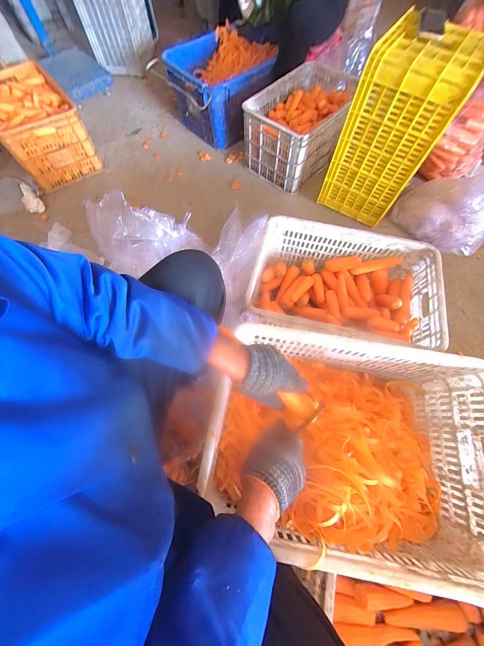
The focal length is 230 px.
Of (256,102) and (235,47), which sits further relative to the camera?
(235,47)

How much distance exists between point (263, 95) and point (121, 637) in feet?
4.887

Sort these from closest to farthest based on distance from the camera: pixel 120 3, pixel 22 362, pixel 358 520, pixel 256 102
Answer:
pixel 22 362 → pixel 358 520 → pixel 256 102 → pixel 120 3

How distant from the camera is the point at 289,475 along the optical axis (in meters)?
0.333

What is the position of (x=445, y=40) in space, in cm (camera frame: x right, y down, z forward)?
(57.5, -79.6, 65.6)

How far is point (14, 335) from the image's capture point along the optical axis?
0.184m

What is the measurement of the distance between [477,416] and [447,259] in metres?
0.763

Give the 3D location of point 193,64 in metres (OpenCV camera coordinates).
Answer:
(-0.232, -1.242, 1.117)

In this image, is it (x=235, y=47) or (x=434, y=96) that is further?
(x=235, y=47)

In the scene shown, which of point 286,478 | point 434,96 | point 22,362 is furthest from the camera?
point 434,96

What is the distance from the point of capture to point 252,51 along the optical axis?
1.140m

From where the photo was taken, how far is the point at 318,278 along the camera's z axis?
0.851 m

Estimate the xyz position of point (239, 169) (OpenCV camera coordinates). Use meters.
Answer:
(-0.015, -0.809, 1.227)

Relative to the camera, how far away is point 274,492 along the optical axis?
316 mm

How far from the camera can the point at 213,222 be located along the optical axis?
1.099 metres

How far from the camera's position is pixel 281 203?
1177 mm

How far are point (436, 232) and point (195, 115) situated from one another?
1.247m

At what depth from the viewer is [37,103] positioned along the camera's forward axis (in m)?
1.087

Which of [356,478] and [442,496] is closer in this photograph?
[356,478]

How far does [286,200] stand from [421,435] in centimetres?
110.1

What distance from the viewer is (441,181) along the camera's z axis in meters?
0.965

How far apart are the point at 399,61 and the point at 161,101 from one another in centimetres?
138.1

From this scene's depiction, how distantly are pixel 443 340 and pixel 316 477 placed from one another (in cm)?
46.2
